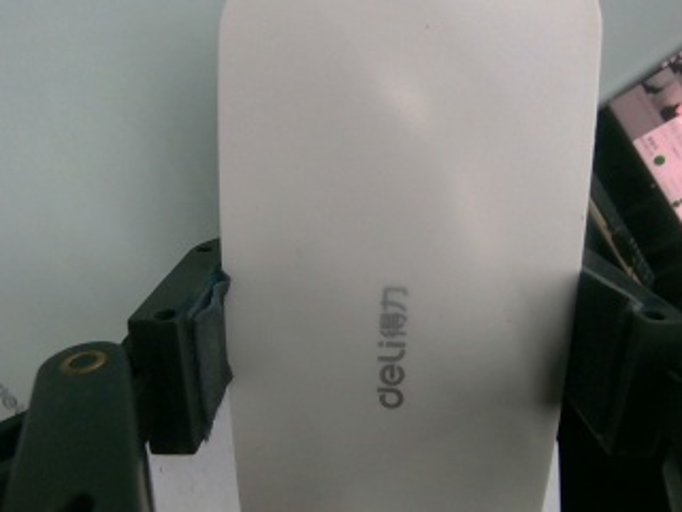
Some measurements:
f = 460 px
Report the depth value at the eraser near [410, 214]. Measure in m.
Approximately 0.080 meters
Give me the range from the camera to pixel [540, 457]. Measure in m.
Approximately 0.088 meters
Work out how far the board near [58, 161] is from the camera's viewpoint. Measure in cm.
Approximately 10.5 centimeters
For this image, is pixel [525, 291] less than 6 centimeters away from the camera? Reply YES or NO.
NO
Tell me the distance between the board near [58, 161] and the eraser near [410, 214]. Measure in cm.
Approximately 8.1 centimeters
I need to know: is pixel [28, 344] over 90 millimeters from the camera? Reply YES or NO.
YES
